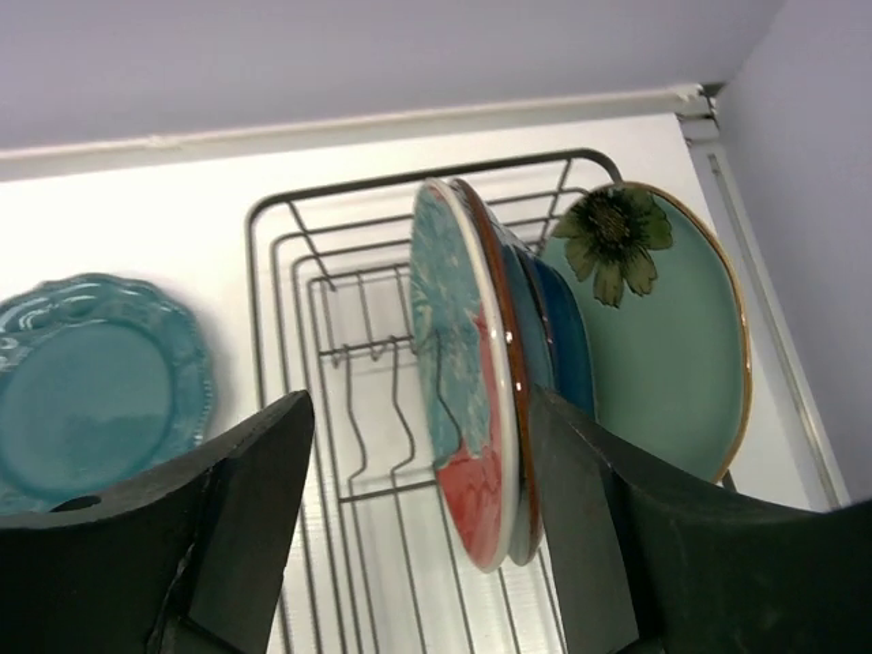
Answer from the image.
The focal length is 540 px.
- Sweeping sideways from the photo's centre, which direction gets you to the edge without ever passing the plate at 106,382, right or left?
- Right.
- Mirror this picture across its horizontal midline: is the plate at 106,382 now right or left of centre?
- Left.
